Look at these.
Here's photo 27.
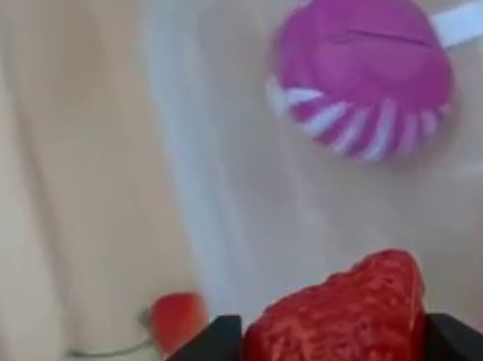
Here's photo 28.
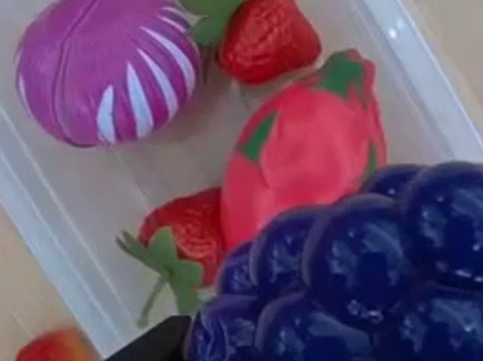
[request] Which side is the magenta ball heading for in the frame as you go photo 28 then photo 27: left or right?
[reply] right
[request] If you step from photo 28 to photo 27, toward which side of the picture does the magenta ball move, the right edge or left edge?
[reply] right edge
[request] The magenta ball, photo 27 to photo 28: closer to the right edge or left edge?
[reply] left edge
